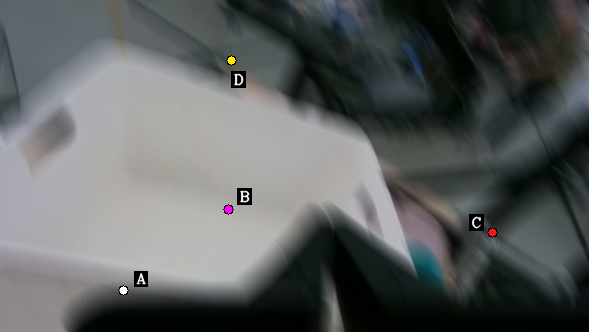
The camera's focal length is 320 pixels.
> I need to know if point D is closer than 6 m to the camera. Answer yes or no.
yes
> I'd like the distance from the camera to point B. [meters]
~0.557 m
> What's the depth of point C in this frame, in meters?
~0.651 m
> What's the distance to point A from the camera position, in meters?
~0.219 m
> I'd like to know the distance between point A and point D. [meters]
~3.285 m
